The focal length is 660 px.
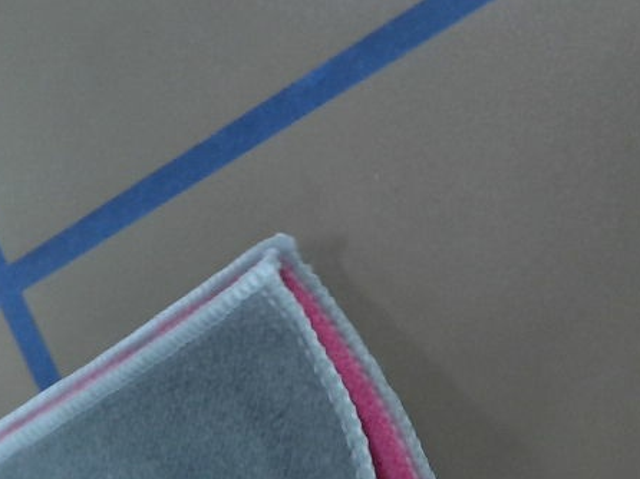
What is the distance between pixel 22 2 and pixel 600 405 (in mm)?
213

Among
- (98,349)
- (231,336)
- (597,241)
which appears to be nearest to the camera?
(597,241)

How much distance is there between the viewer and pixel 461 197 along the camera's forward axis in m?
0.177

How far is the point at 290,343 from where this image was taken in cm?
18.8

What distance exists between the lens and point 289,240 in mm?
192

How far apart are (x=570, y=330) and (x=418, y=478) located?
0.058 metres

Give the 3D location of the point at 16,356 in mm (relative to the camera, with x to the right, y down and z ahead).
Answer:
(-101, 39, 223)

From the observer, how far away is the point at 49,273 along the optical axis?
0.217m

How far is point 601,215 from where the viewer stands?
167mm

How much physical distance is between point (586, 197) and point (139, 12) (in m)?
0.141

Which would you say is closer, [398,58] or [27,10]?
[398,58]

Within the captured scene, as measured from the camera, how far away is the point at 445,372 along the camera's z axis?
181 mm

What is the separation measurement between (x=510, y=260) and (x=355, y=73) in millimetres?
66

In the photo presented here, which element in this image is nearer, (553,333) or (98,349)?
(553,333)

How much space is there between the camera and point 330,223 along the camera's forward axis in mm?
188

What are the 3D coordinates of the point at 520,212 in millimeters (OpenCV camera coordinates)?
(53, -7, 173)

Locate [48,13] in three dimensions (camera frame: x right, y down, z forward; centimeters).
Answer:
(-8.8, -7.3, 21.3)

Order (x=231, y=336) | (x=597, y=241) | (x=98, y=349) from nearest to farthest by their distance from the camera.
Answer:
(x=597, y=241) < (x=231, y=336) < (x=98, y=349)

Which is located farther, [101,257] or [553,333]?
[101,257]

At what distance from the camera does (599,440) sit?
0.171 metres

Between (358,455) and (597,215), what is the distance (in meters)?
0.090

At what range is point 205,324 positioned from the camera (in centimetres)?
19.5

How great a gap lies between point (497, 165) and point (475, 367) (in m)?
0.055
